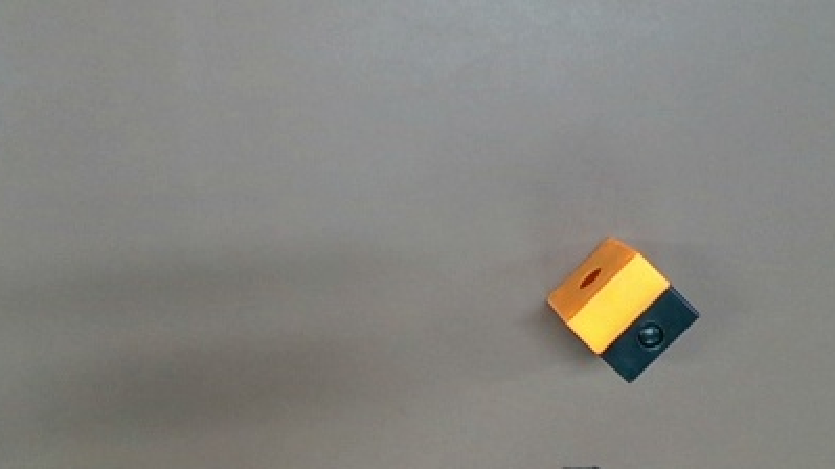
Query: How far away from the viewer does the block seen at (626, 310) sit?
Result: 56.8 centimeters
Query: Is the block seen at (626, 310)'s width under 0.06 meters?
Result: no
